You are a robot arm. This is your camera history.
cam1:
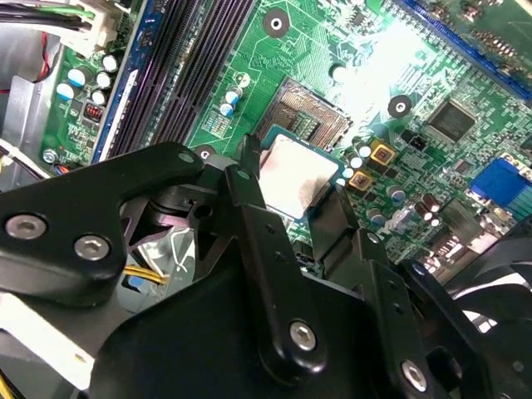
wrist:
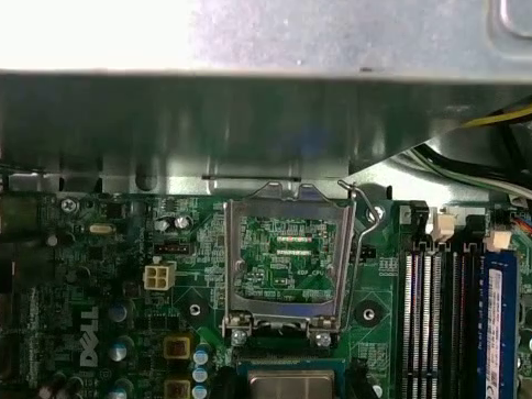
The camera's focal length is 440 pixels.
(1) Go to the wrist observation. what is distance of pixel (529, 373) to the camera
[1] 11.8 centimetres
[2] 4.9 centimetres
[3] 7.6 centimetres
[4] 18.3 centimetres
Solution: [4]
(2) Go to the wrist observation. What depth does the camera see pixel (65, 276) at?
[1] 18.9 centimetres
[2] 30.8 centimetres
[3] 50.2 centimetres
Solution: [1]
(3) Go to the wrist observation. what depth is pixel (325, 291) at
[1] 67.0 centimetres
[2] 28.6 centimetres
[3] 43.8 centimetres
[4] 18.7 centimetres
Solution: [4]
